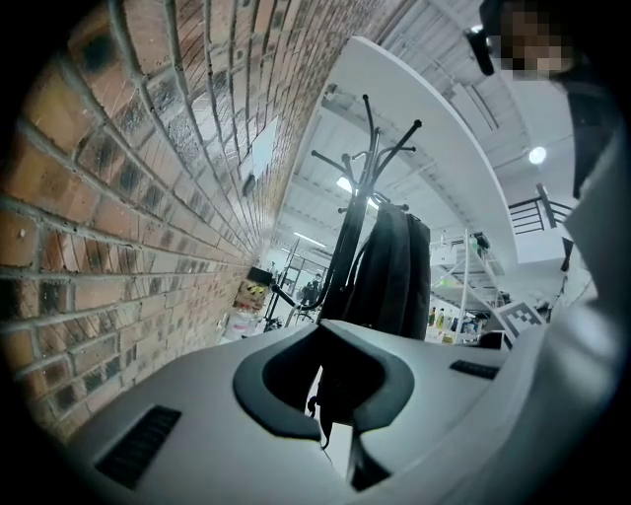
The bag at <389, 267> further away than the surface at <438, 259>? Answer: No
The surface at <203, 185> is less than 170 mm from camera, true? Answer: No
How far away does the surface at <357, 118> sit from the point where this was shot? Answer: I'd say 134.9 cm.
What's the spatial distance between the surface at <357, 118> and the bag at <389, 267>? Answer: 195.6 cm
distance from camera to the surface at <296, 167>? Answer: Somewhere near 248.3 cm.
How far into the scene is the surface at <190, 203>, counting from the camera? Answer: It's 30.6 cm away.
